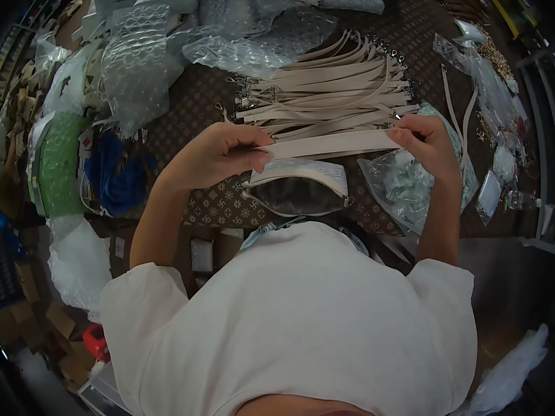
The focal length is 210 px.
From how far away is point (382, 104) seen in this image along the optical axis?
0.468 meters

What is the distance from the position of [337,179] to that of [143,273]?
38.8 centimetres

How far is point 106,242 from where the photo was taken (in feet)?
2.253

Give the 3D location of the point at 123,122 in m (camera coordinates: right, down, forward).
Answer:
(-0.458, -0.253, 0.471)

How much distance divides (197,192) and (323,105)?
0.416 meters

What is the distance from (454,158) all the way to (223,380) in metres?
0.347

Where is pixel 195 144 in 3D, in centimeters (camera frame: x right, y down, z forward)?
(-8.6, -6.6, 20.5)

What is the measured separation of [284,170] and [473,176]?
574 mm

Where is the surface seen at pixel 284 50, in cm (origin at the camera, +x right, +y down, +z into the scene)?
(1.6, -40.8, 43.9)

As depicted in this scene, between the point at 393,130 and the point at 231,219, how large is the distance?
18.41 inches

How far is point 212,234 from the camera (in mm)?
1349

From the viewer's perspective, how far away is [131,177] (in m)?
0.581

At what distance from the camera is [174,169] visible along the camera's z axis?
0.693 feet

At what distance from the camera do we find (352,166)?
1.729ft

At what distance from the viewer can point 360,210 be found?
0.533 m

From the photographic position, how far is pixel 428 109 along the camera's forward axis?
0.438 metres

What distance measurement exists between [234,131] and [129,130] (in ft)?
1.727

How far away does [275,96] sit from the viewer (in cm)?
48.6
